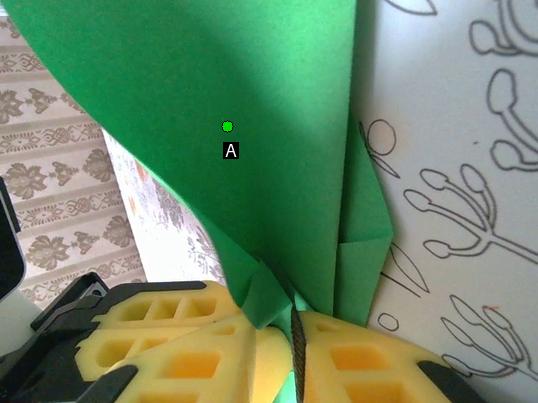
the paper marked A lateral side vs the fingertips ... left
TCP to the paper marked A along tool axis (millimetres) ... 6
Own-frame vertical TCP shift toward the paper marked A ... up
